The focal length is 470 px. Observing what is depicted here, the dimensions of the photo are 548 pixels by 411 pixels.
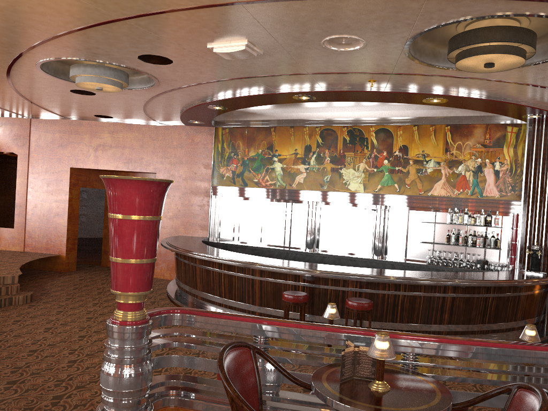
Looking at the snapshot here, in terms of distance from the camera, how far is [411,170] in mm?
8942

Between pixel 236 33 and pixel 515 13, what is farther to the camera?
pixel 236 33

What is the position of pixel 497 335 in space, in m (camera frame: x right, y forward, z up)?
(3.30, 7.00, -1.82)

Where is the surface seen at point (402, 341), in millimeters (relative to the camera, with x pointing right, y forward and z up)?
(683, 2530, -688)

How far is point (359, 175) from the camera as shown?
936cm

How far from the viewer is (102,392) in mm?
2526

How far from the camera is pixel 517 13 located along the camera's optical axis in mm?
3883

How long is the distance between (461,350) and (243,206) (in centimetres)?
840

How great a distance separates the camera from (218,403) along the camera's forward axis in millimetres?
2708

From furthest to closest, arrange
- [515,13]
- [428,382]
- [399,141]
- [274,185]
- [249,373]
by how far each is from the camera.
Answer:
[274,185] → [399,141] → [515,13] → [249,373] → [428,382]

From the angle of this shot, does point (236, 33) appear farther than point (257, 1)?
Yes

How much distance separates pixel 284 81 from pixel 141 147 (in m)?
5.60

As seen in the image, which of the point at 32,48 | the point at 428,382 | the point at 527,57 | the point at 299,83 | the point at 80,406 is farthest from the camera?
the point at 299,83

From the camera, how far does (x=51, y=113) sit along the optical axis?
10.5m

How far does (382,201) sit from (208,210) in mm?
3935

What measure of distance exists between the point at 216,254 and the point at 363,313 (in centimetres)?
249

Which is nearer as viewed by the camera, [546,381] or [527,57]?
[546,381]

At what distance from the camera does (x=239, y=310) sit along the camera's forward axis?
727cm

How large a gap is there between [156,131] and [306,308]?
20.7 feet

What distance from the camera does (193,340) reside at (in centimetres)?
285

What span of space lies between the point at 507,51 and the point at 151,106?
6440 millimetres

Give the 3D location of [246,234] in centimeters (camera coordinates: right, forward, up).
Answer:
(-62, 1065, -49)

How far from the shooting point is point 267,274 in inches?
273
